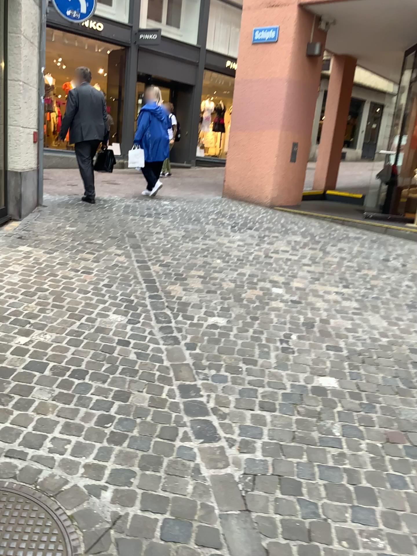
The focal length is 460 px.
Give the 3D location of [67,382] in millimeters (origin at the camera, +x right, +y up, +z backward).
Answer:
(-699, -550, -2316)

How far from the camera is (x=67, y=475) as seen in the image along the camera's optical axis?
1772 millimetres

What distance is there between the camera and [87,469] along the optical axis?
1813mm

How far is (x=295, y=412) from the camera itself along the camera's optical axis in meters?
2.31

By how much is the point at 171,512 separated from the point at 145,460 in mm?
271

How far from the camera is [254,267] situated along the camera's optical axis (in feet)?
14.5

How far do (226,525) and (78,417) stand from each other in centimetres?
82

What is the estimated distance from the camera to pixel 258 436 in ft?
6.97

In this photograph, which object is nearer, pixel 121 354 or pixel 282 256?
pixel 121 354

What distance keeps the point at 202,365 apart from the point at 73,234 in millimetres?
2720

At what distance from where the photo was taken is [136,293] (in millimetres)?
3543

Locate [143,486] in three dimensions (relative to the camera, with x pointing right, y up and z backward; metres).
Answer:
(-0.24, -0.82, -1.77)

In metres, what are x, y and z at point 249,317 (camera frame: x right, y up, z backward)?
(0.30, -0.32, -3.32)

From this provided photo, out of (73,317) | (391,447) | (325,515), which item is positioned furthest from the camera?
(73,317)

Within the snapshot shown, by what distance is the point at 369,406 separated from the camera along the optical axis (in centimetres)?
240

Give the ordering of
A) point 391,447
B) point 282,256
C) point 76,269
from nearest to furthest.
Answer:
point 391,447
point 76,269
point 282,256

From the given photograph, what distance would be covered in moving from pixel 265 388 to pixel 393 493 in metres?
0.81

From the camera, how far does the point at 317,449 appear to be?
2.06 metres

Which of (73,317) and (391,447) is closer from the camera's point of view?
(391,447)

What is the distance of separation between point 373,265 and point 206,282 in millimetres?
1952

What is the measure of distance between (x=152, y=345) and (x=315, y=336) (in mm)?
1100

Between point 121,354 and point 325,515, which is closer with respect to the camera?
point 325,515

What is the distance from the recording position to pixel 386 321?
11.3 feet
